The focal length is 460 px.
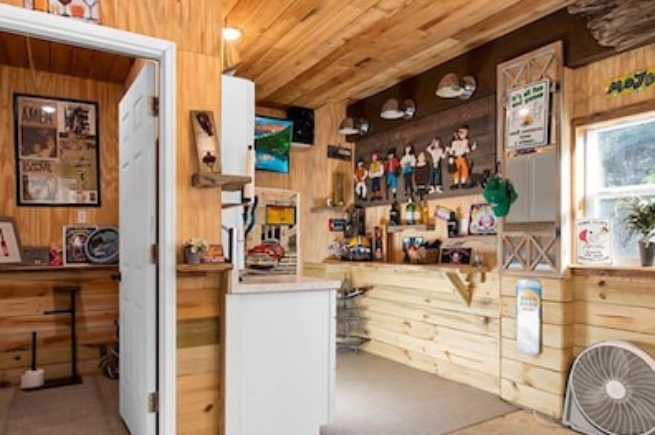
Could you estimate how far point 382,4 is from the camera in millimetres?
3023

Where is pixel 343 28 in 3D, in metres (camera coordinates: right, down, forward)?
(0.10, -1.28, 3.36)

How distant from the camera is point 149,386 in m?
2.22

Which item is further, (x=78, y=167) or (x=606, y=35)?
(x=78, y=167)

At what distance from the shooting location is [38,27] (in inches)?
77.1

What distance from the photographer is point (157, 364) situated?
7.25 ft

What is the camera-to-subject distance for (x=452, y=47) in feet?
12.1

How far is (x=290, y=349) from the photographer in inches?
93.2

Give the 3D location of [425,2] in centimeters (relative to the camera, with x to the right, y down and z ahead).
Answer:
(60, -130, 300)

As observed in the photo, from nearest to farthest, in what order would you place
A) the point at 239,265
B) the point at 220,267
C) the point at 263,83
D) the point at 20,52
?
the point at 220,267 < the point at 239,265 < the point at 20,52 < the point at 263,83

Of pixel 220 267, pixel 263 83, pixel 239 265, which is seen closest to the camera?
pixel 220 267

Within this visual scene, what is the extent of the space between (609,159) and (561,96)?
50 centimetres

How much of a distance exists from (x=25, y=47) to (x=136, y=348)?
2452 millimetres

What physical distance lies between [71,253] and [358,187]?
280 cm

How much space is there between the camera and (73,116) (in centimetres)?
397

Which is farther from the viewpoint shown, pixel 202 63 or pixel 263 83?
pixel 263 83

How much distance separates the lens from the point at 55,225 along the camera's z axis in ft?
12.5

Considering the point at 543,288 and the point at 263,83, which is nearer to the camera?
the point at 543,288

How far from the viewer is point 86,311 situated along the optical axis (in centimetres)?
383

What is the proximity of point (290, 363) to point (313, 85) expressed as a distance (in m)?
2.93

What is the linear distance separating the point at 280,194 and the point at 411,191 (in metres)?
1.22

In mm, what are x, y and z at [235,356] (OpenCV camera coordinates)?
(-455, 690, 2204)

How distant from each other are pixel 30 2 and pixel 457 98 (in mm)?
2947
